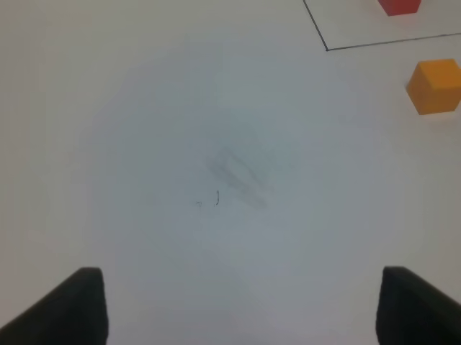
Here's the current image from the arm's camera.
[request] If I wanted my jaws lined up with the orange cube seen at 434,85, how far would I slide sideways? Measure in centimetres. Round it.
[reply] 20 centimetres right
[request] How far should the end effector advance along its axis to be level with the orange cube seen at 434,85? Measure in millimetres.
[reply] 339 millimetres
